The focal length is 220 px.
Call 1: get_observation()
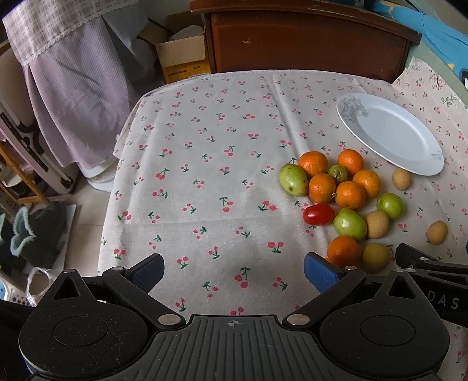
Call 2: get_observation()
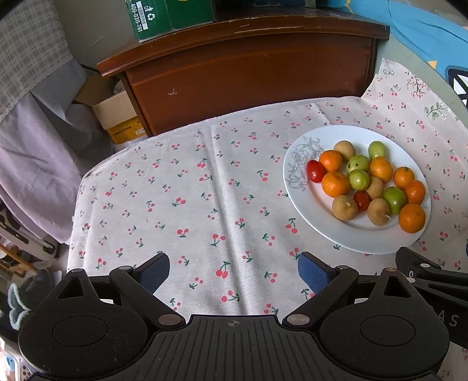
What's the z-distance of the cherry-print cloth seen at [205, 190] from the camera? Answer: ~27.9 cm
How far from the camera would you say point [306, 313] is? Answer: ~6.1 cm
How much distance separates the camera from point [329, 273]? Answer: ~9.5 cm
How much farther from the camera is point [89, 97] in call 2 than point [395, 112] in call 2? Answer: ~13.7 cm
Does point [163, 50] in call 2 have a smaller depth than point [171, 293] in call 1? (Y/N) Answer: N
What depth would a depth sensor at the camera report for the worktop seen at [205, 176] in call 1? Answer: ~25.2 cm
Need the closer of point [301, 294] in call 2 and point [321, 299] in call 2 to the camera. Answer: point [321, 299] in call 2
